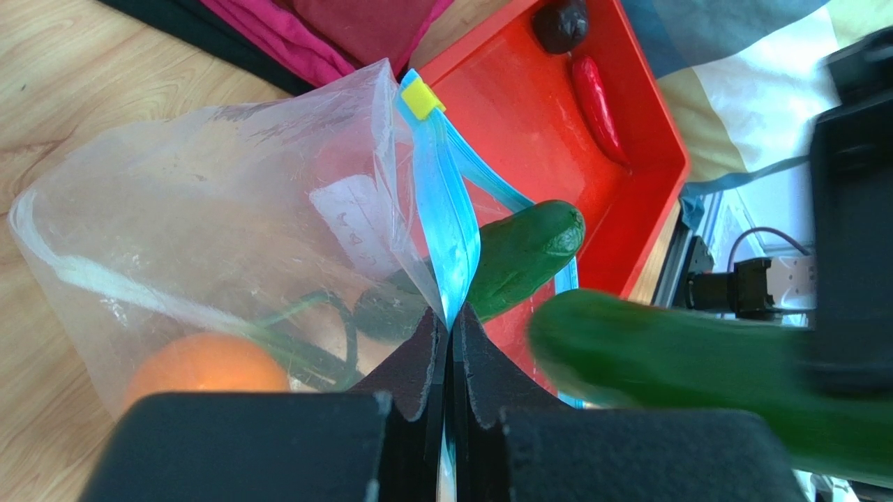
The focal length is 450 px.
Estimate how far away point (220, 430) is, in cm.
3.2
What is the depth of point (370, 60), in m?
0.324
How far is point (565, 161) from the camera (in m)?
0.545
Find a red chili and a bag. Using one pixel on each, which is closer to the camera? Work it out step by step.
Red chili: at (584, 70), depth: about 54.8 cm
Bag: at (221, 242), depth: about 26.7 cm
Compare the depths: 26.7 < 54.8
Closer to the camera: bag
